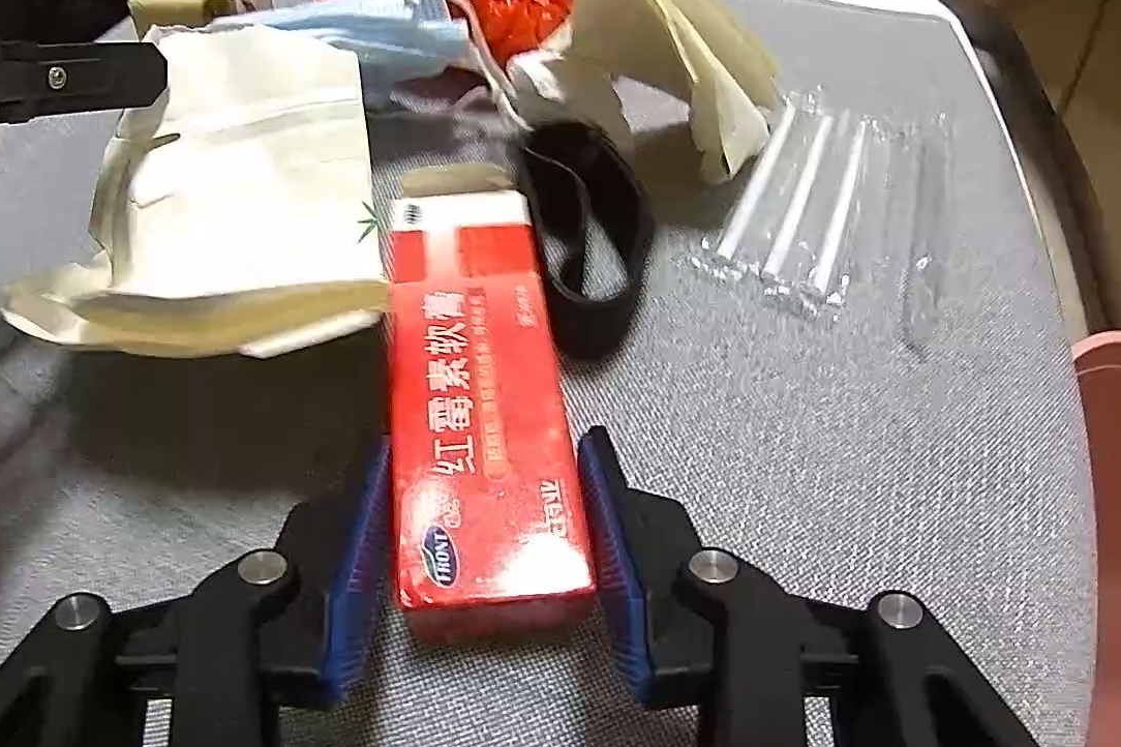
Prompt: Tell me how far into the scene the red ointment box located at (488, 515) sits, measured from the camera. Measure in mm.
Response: 107 millimetres

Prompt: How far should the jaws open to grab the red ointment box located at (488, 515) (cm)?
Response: 3.3 centimetres

